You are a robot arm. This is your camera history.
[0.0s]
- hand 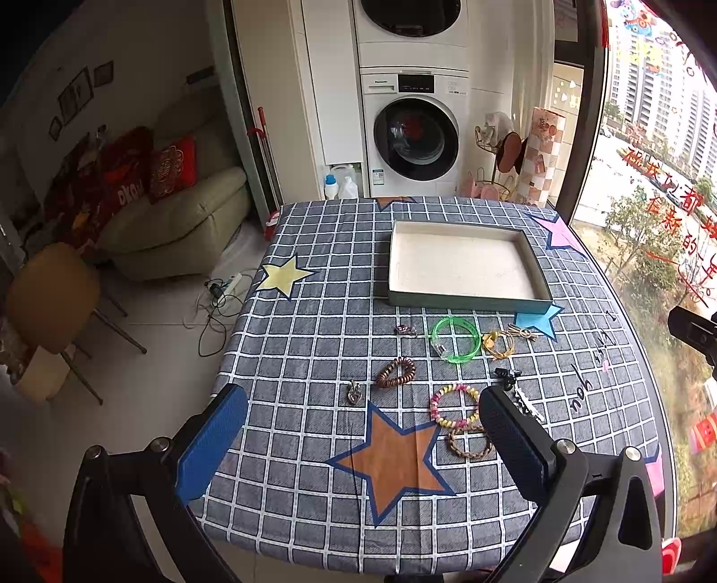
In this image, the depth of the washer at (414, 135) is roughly 1271 mm.
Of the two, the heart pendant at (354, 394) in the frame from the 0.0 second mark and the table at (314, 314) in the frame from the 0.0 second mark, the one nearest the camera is the heart pendant.
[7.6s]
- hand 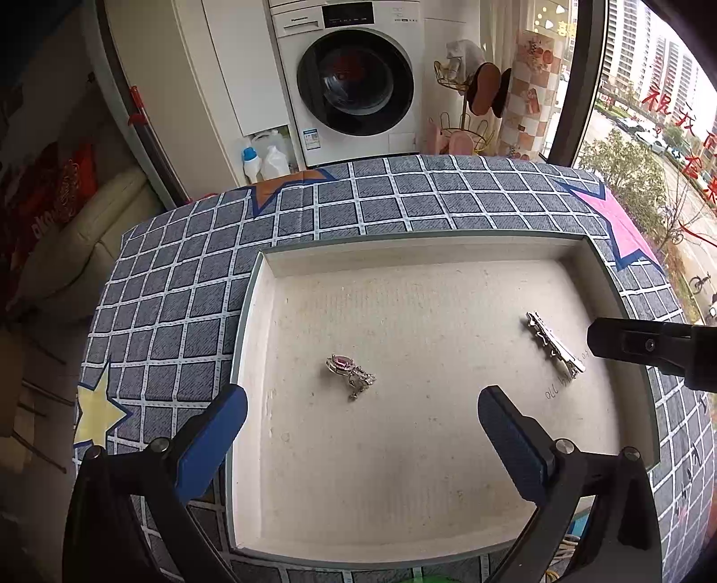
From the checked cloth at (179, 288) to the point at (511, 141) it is 1066 mm.
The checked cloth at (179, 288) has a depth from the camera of 242 mm.
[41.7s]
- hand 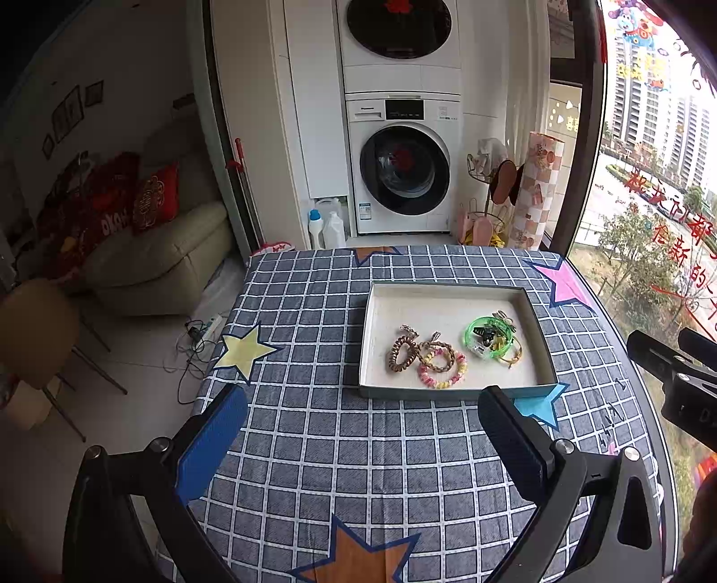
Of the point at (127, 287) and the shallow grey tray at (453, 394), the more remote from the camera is the point at (127, 287).
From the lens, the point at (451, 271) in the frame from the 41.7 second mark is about 558 mm away.
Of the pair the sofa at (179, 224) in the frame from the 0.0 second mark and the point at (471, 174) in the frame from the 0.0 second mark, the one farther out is the point at (471, 174) in the frame from the 0.0 second mark.
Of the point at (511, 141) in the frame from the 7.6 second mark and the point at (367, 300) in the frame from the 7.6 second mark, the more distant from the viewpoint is the point at (511, 141) in the frame from the 7.6 second mark.
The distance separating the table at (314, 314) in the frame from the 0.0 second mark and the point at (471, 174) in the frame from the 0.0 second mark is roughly 1542 mm.
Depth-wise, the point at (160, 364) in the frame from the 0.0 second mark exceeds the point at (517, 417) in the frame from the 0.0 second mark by 979 mm.
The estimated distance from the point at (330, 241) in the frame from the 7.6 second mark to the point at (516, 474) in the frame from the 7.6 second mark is 187 mm.
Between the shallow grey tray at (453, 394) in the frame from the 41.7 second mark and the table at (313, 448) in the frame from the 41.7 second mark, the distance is 197 mm.
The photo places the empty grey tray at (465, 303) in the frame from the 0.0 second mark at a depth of 427 mm.
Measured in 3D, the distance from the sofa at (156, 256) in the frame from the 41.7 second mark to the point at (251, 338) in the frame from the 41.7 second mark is 862 mm.
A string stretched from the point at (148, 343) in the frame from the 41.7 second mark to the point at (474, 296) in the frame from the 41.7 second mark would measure 1568 mm.
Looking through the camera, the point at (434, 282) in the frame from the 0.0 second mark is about 483 mm away.
